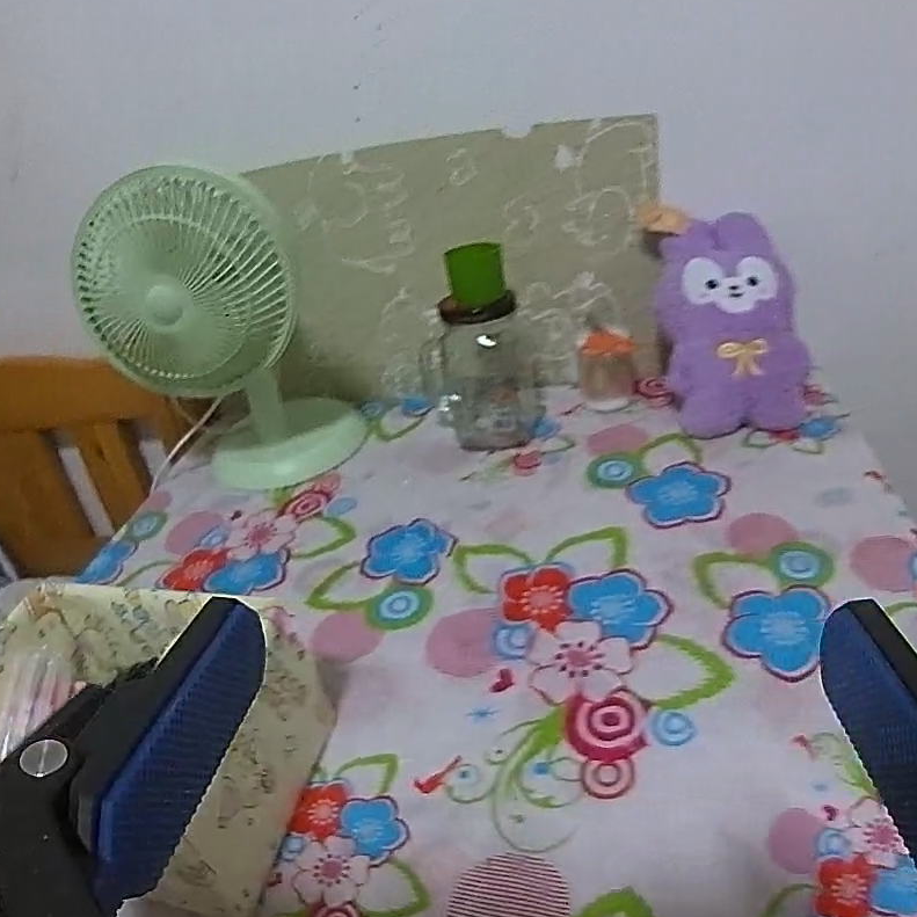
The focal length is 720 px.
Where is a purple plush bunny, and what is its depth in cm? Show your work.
Position in the image: (722, 296)
Edges: (667, 337), (792, 316)
Size in pixels = sqrt((792 - 667)^2 + (337 - 316)^2) = 127 px
True size ≈ 12.1 cm
Distance = focal length * true size / size in pixels = 720 * 12.1 / 127 = 68.6 cm
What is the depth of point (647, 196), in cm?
70.8
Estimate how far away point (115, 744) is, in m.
0.072
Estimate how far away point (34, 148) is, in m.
0.691
